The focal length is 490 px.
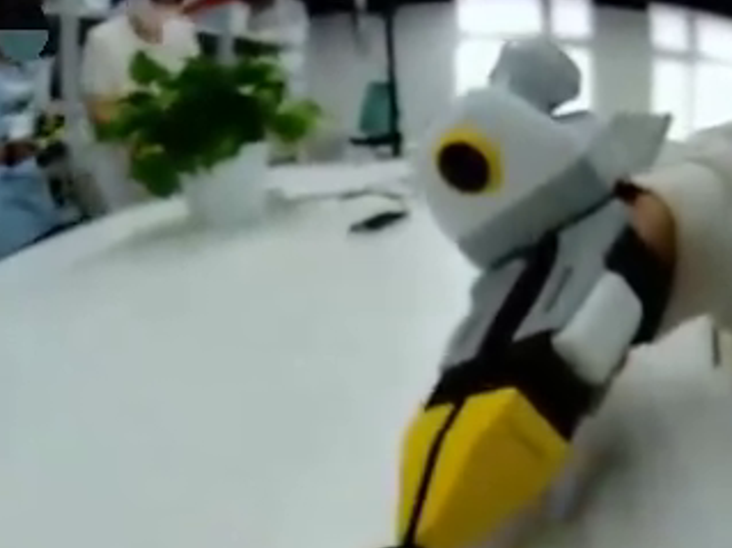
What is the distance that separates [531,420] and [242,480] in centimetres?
12.6

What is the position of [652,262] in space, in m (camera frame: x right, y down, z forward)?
(0.105, -0.008, 0.159)

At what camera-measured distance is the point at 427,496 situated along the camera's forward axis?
11.7 centimetres

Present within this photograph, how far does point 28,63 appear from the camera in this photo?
5.499 feet

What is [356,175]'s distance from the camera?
4.298 ft

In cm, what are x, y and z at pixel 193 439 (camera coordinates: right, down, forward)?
(-8.4, 7.7, 21.6)

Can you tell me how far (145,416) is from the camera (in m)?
0.238

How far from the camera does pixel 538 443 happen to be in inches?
4.67

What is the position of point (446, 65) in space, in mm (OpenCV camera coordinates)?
(774, -2174, 4663)

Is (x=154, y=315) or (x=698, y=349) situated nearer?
(x=698, y=349)

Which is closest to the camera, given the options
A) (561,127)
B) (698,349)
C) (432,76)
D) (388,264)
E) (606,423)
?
(561,127)

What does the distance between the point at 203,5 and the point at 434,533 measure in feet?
13.691

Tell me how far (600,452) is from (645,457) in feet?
0.072

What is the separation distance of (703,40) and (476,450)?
550.5cm

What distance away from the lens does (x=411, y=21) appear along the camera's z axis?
4.687m

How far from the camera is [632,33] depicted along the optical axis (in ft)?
13.025

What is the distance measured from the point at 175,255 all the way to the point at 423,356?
0.438 m

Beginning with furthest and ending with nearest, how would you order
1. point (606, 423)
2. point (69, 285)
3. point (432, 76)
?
point (432, 76), point (69, 285), point (606, 423)

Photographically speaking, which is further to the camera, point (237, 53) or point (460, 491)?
point (237, 53)

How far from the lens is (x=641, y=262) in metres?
0.147

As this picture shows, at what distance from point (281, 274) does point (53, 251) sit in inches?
25.71

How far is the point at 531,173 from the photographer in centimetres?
17.0

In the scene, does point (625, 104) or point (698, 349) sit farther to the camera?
point (625, 104)
